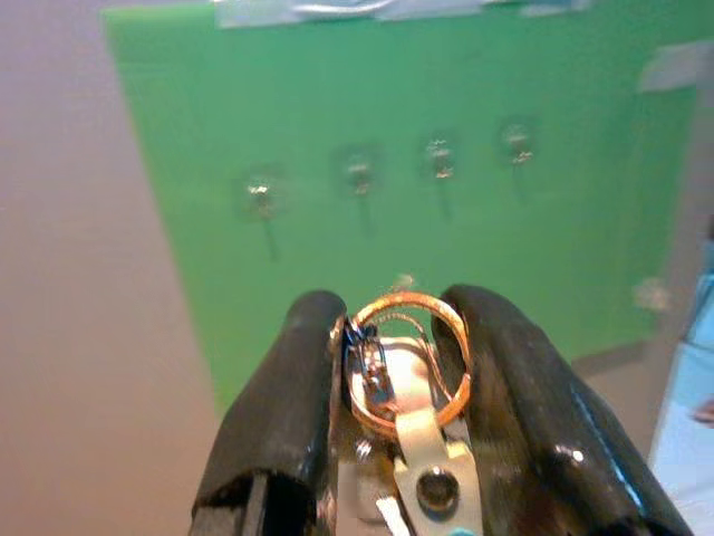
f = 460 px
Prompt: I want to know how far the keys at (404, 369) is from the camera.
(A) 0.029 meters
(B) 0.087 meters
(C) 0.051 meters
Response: B

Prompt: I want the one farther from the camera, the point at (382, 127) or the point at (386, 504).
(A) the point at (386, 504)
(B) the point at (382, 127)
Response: B

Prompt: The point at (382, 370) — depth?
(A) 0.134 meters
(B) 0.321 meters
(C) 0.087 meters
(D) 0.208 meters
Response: C

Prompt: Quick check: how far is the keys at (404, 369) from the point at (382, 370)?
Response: 0.004 meters

